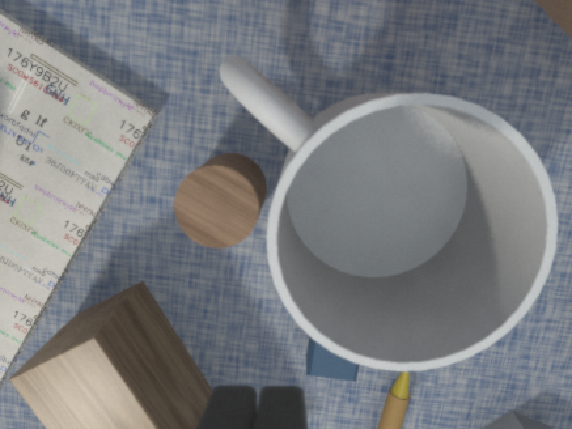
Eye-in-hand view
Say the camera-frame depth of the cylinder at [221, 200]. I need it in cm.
Around 18.5 centimeters.
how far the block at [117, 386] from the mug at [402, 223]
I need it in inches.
About 5.3 inches apart.
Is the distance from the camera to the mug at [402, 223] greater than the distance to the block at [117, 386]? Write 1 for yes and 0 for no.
1
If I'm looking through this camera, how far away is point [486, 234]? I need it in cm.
The depth is 18.8 centimeters.
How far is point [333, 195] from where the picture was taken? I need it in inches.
Estimated at 8.6 inches.
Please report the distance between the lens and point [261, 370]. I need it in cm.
It's 24.5 centimeters away.
